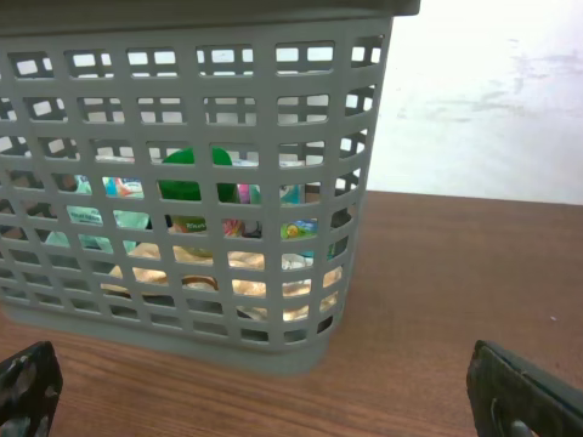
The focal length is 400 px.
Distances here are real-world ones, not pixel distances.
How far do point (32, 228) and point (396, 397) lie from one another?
28.9 centimetres

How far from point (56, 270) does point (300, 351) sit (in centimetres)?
19.7

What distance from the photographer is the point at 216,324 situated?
298 millimetres

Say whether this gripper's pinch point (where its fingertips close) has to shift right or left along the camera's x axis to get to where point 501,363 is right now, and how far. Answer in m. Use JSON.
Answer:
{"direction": "right", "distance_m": 0.048}

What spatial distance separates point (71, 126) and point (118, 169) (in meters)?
0.033

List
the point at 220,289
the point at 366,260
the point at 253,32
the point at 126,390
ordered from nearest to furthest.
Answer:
1. the point at 253,32
2. the point at 220,289
3. the point at 126,390
4. the point at 366,260

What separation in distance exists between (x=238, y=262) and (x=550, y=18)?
48.7 centimetres

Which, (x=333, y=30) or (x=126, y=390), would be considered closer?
(x=333, y=30)

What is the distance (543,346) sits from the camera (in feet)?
1.109

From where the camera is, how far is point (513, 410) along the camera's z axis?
0.078 m

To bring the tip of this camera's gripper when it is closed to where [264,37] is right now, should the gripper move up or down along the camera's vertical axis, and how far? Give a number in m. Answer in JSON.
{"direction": "up", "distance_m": 0.111}

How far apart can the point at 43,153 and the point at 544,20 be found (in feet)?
1.813

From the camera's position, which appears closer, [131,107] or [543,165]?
[131,107]

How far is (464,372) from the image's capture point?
91mm

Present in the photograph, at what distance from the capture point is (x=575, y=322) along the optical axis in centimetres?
36.3

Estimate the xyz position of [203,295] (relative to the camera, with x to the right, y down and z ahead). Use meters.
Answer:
(-0.060, 0.053, 0.266)

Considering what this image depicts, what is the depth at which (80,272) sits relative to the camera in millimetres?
285

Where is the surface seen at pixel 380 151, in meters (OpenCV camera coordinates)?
(0.132, -0.100, 0.595)

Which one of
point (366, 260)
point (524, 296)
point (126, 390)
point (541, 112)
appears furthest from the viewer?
point (541, 112)

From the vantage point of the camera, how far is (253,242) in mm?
230

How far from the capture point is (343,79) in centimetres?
17.9

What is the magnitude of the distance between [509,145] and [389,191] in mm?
171

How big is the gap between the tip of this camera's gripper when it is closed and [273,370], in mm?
235

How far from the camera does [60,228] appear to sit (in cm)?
25.8

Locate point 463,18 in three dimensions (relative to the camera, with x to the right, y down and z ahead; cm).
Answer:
(21.2, -24.7, 49.6)

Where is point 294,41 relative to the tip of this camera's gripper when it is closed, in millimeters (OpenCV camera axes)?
(7, -110, 73)

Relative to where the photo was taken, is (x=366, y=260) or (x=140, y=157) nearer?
(x=140, y=157)
